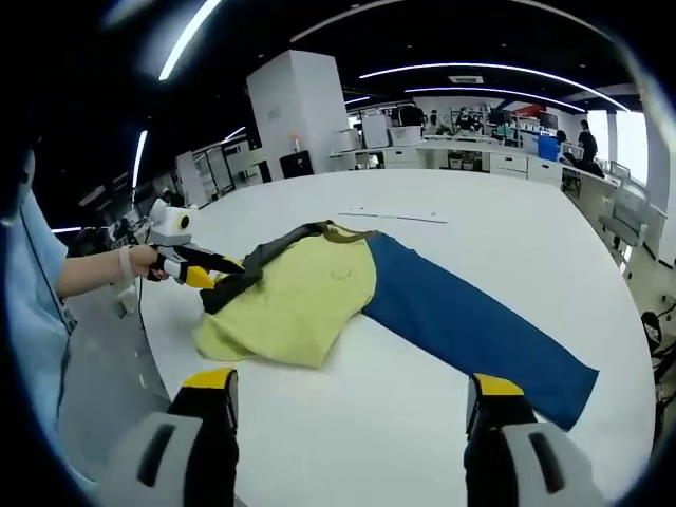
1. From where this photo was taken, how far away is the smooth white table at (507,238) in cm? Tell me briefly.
Looks like 35 cm.
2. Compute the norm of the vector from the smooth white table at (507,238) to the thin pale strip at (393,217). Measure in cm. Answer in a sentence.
I get 27 cm.
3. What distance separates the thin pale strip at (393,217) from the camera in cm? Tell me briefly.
Somewhere near 52 cm.
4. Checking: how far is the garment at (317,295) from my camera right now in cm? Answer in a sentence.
Its depth is about 32 cm.
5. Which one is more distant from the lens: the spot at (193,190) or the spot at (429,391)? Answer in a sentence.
The spot at (193,190) lies farther out.
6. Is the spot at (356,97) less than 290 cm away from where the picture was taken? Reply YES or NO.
NO
